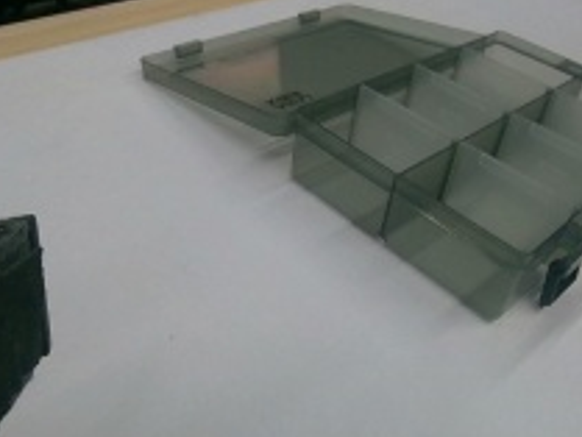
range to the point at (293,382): 22.8 cm.
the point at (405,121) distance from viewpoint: 30.8 cm.
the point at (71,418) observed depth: 20.8 cm.
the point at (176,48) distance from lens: 40.4 cm.
